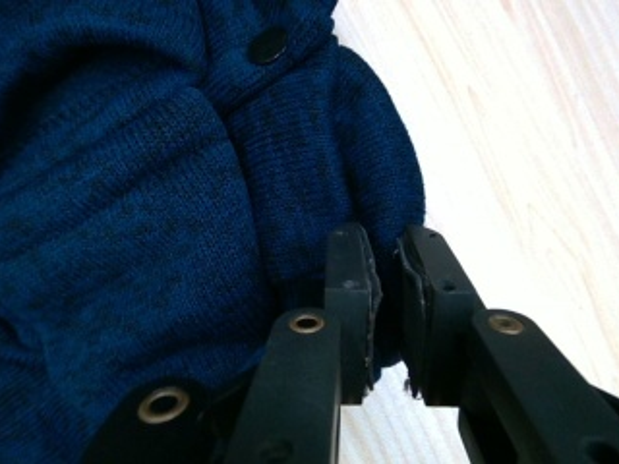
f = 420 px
### How far does pixel [130, 37] lie from the point of view of this shot? A rough figure will do. Spell it out.
nine centimetres

### the camera and pixel [573, 142] less than 31 centimetres apart?
yes

### Report the depth value at pixel [233, 176]. A rough figure will do. Spell it out.
nine centimetres

### What's the range from the camera to pixel [513, 256]? A rough figure will do. Spell it out.
twenty-one centimetres

### If you stretched a string from pixel [513, 256] straight to pixel [554, 412], how long would it be? A rough figure will do. Spell it out.
eighteen centimetres

### Need the farther of pixel [554, 412] and pixel [271, 209] from the camera.
pixel [271, 209]

